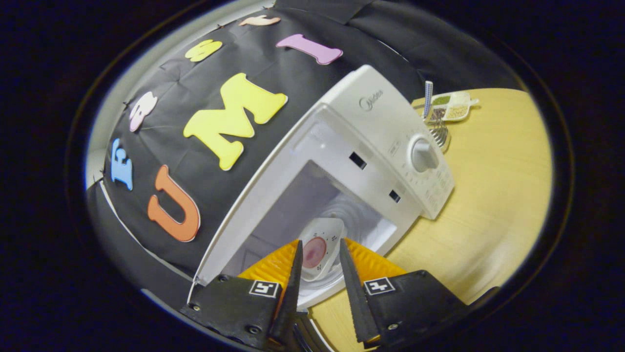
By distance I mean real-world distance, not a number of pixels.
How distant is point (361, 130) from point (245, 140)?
46.8cm

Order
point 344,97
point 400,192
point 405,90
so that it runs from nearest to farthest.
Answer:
point 344,97
point 400,192
point 405,90

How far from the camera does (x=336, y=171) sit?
16.1 centimetres

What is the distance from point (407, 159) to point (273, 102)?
1.655 ft

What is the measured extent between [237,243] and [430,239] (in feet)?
0.876

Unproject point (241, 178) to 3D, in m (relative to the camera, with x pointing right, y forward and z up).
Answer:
(-0.250, 0.507, 0.003)

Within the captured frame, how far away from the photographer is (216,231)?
0.509 meters

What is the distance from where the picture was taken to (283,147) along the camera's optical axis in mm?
140

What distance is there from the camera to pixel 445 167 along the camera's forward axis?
0.531 feet

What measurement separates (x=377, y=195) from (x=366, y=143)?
82 mm

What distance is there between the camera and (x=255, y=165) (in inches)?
20.07

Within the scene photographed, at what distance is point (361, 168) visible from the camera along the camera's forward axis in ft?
0.552

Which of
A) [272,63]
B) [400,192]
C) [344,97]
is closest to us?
[344,97]

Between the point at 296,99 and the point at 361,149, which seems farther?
the point at 296,99

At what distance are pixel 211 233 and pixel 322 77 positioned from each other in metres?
0.834

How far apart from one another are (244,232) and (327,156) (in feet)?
0.409

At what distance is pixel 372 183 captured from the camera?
6.93 inches

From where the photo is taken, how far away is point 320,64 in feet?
1.559

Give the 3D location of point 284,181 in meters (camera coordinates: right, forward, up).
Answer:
(-0.027, 0.146, -0.002)

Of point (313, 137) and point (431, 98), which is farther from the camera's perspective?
point (431, 98)

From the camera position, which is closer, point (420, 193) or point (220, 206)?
point (420, 193)

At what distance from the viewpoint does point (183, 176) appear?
45.0cm

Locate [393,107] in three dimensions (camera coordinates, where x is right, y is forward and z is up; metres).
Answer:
(0.078, 0.125, 0.079)
